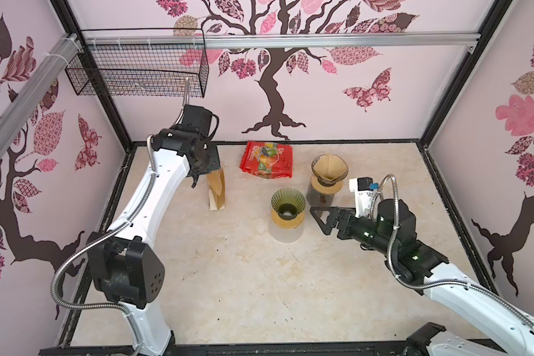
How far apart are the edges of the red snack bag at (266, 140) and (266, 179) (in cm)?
15.4
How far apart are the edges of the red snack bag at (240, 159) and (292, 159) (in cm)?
18.6
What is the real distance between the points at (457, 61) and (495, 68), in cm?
13.2
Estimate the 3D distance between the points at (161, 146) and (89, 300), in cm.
56.5
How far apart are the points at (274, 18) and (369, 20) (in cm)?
28.3
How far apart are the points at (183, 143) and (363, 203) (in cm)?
41.7
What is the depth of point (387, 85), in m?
1.11
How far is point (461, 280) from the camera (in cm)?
53.4
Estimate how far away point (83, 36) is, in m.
0.92
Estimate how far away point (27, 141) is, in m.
0.74
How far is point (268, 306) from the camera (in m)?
0.84
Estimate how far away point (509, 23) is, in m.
0.88
